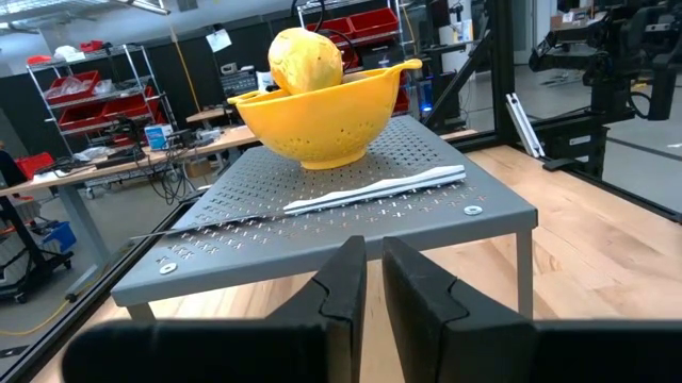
The estimated depth of the surface at (22, 311) from the camera is 2.25 m.
The estimated depth of the surface at (598, 222) from the camera is 0.41 m.
Taking depth into account, the surface at (582, 228) and the surface at (31, 163) are 2.95 m apart.
